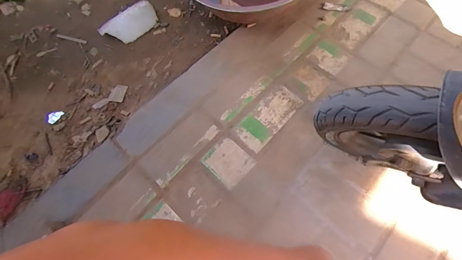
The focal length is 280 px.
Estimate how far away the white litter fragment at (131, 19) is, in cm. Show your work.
Endpoints: (101, 35), (149, 2)
True size ≈ 17.8 cm
Apparent size = √((149 − 101)² + (35 − 2)²) = 58 px
Depth = focal length × true size / apparent size = 280 × 17.8 / 58 = 85.9 cm
